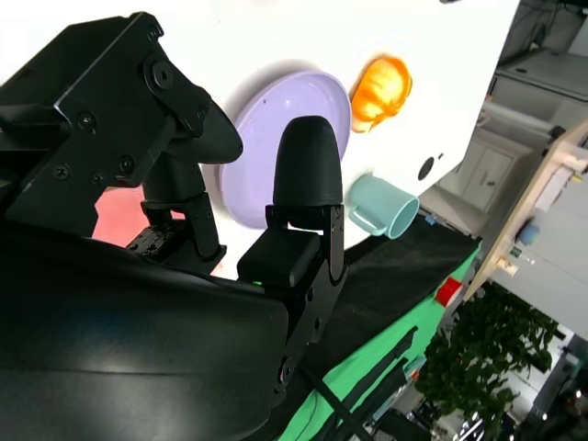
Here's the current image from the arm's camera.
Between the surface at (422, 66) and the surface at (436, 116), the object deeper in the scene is the surface at (436, 116).
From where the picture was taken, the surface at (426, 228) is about 46.2in away.
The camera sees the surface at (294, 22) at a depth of 13.4in.
